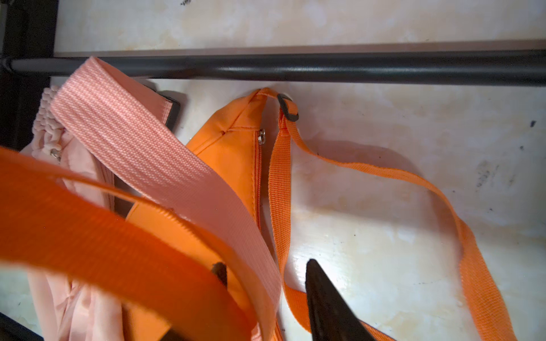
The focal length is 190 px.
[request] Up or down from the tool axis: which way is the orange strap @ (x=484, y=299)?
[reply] down
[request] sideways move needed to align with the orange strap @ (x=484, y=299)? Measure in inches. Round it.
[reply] 6 in to the right
